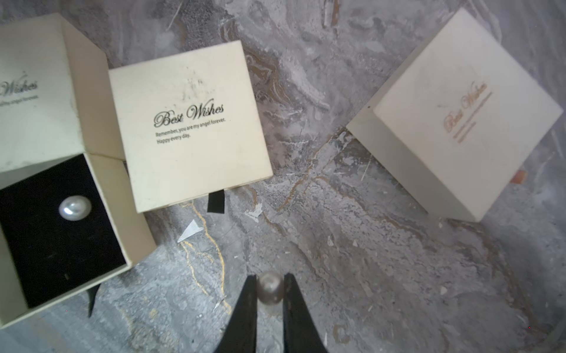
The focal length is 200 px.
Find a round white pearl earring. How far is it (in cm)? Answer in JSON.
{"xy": [75, 207], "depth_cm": 11.6}
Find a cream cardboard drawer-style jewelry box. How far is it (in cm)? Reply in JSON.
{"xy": [62, 153], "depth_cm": 11.1}
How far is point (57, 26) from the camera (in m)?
0.115
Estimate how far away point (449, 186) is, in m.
0.123
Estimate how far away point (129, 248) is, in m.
0.116
